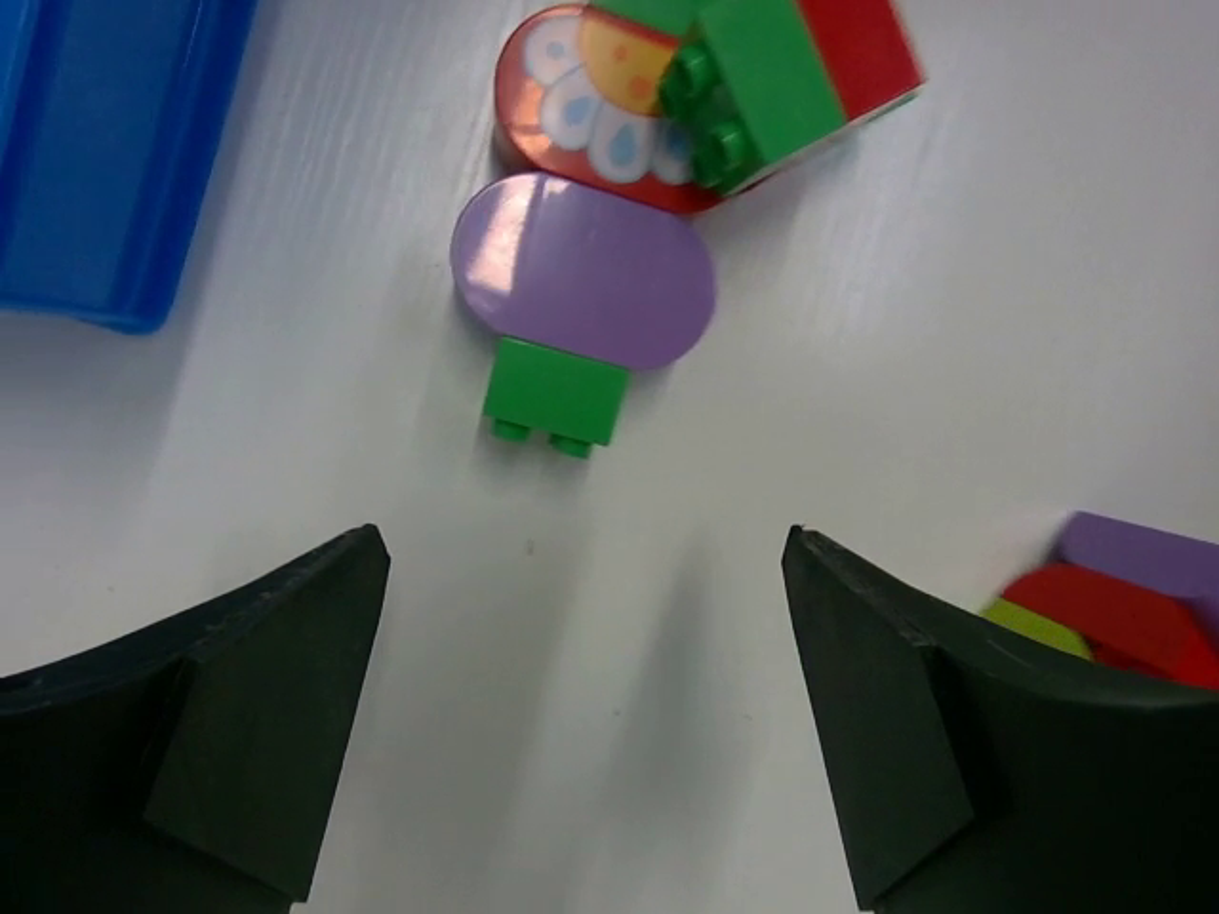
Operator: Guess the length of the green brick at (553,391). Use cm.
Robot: about 3.0 centimeters
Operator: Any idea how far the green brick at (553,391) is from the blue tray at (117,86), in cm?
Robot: about 10.3 centimeters
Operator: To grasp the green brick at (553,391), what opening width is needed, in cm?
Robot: about 1.9 centimeters
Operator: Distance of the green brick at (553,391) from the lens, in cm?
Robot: about 17.6 centimeters
